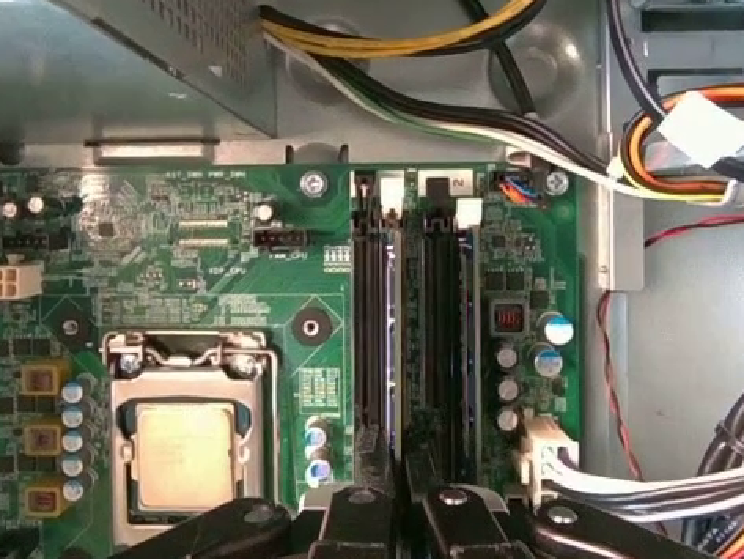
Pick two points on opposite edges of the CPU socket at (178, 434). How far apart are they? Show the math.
Physical size: about 5.0 cm
Edge pixels: (111, 439), (277, 429)
Apparent size = sqrt((277 - 111)^2 + (439 - 429)^2) = 166 px
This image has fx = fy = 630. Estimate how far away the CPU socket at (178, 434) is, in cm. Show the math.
Depth = focal length * physical size / apparent size = 630 * 5.0 / 166 = 19.0 cm
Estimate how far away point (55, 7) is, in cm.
6.8
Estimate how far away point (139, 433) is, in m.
0.185
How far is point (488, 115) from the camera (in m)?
0.184
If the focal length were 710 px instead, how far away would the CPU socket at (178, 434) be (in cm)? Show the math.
Depth = focal length * physical size / apparent size = 710 * 5.0 / 166 = 21.4 cm
